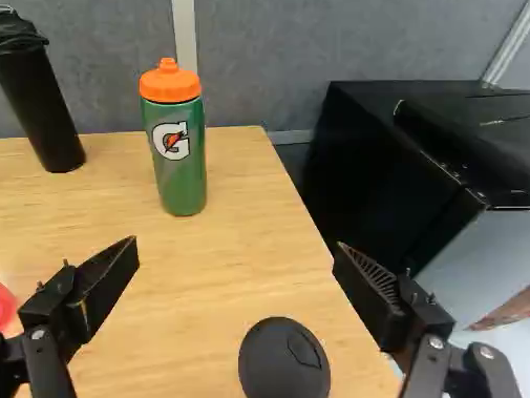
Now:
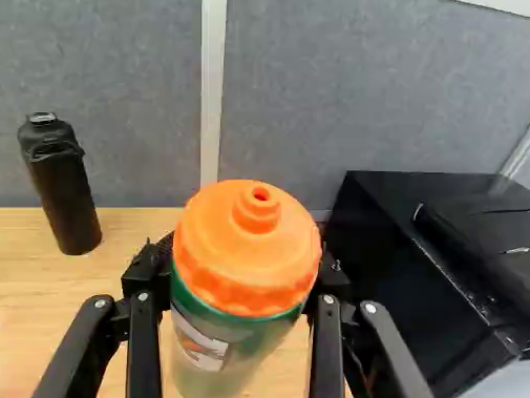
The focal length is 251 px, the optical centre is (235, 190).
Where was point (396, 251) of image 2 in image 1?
[376, 145]
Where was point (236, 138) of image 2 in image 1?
[214, 47]
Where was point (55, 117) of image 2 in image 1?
[14, 10]
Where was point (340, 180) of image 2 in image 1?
[324, 93]
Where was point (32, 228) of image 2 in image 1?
[15, 154]
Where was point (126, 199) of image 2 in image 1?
[107, 125]
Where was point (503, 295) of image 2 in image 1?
[475, 160]
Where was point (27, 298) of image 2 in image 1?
[18, 209]
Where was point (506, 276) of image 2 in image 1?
[479, 142]
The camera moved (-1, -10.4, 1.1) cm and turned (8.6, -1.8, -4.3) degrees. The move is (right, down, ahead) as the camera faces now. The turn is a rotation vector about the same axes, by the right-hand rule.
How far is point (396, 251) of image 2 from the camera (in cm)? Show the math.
Same point in image 1: (376, 145)
Lens distortion: small
With the camera's turn undone = (376, 145) rotated by (-8.6, 1.8, 4.3) degrees = (386, 194)
Shift in y = 194 − 251 = -57 px
Pixels from centre = 194 − 190 = 4 px
Depth = (focal length × move down − pixels from centre × move ahead) / shift = (251 × (-10.4) − 4 × 1.1) / (-57) = (-2610.4 − 4.4) / (-57) = -2614.8 / (-57) = 45.9 cm
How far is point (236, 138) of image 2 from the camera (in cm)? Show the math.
Same point in image 1: (214, 47)
Lens distortion: small
With the camera's turn undone = (214, 47) rotated by (-8.6, 1.8, 4.3) degrees = (232, 93)
Shift in y = 93 − 138 = -45 px
Pixels from centre = 93 − 190 = -97 px
Depth = (focal length × move down − pixels from centre × move ahead) / shift = (251 × (-10.4) − (-97) × 1.1) / (-45) = (-2610.4 − (-106.7)) / (-45) = -2503.7 / (-45) = 55.6 cm
